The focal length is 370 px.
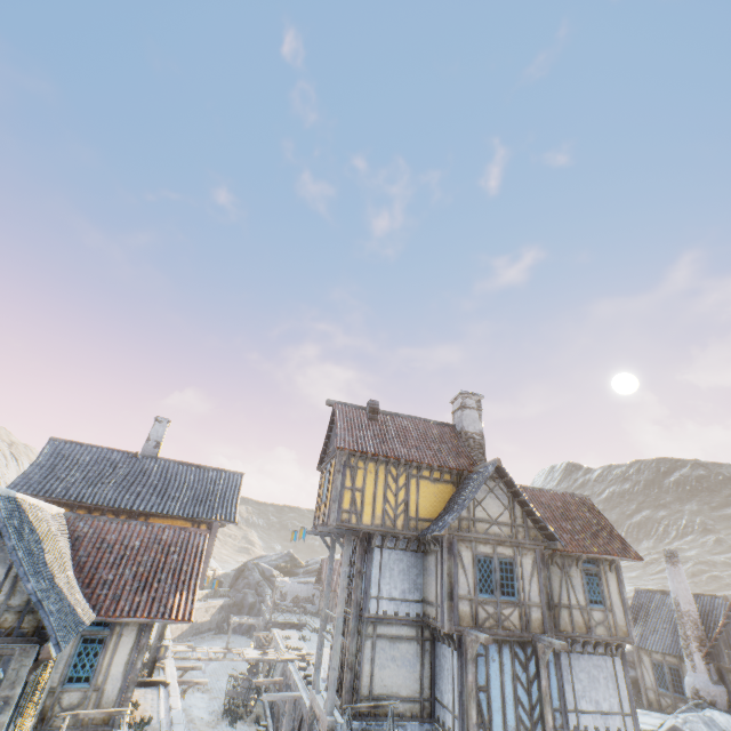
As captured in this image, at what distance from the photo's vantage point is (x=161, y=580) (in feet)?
45.3

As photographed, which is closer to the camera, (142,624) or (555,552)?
(142,624)

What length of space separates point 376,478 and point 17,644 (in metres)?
11.3

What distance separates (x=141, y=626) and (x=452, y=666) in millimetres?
10884

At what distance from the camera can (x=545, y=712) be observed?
11.7 metres

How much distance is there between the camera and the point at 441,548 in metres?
13.9

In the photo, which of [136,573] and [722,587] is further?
[722,587]

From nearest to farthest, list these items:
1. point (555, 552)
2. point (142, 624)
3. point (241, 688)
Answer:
point (142, 624) → point (555, 552) → point (241, 688)

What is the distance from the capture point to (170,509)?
18641 millimetres

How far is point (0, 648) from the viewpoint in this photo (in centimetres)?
777

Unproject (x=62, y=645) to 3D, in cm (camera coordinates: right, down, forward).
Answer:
(-652, 603, 786)

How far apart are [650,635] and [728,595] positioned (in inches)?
256

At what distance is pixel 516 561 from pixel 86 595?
15.3 m

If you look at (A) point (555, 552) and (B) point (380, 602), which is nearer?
(B) point (380, 602)

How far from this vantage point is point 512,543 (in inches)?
560

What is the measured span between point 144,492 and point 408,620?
14.4 metres

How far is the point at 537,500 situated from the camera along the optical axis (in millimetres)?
18109

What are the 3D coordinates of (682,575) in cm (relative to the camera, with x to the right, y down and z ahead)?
(1741, 1151, 2008)

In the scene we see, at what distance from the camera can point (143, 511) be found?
58.7ft

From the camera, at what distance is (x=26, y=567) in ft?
27.1

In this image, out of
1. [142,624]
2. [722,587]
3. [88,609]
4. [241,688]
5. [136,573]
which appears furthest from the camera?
[722,587]

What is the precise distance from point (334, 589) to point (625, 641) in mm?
31293

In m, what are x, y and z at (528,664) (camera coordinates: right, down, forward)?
(5.64, 10.36, 12.67)
